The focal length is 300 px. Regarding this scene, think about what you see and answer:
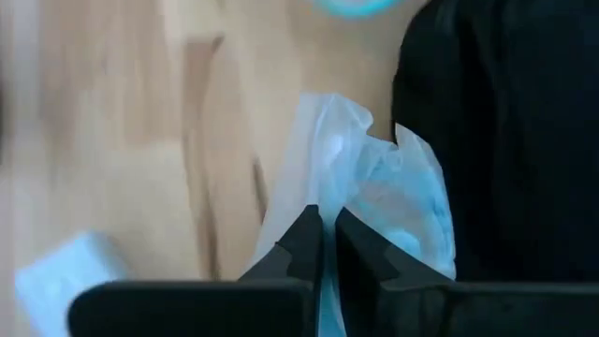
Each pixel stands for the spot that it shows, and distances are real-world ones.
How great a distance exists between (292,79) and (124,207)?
0.13 m

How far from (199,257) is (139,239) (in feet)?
0.11

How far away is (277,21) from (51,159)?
0.17 metres

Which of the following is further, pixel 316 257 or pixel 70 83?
pixel 70 83

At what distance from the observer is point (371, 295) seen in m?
0.06

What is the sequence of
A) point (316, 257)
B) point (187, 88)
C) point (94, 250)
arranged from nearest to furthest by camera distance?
point (316, 257)
point (94, 250)
point (187, 88)

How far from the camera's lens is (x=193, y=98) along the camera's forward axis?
19.3cm

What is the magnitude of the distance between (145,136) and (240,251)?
8.9 centimetres

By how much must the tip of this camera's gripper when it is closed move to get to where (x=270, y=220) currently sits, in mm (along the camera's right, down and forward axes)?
(-26, 11, 70)

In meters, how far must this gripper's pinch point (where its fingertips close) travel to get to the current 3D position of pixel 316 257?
0.04

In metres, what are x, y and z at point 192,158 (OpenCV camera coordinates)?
(-0.064, -0.007, 0.183)

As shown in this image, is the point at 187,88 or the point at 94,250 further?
the point at 187,88

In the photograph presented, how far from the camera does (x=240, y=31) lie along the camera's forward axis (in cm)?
21.2

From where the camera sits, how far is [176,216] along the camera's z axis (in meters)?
0.17

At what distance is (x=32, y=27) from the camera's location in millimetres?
187

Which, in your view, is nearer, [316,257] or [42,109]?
[316,257]

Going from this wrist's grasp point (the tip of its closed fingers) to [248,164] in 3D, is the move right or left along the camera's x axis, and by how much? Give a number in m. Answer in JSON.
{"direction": "left", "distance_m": 0.041}

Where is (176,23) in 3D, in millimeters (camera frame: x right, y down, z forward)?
(-83, -100, 205)

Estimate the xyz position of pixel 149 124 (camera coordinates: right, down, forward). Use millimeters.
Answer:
(-90, -28, 184)

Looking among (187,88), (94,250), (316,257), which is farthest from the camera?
(187,88)

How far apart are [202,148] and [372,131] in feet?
0.37

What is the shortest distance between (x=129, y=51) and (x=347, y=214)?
0.603 feet

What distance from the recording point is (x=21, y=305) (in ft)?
0.49

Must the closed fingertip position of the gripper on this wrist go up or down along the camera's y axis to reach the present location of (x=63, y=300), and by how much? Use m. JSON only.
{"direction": "down", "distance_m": 0.042}

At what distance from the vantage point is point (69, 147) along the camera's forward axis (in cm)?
17.3

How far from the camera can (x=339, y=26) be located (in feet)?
0.75

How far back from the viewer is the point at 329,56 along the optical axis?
220mm
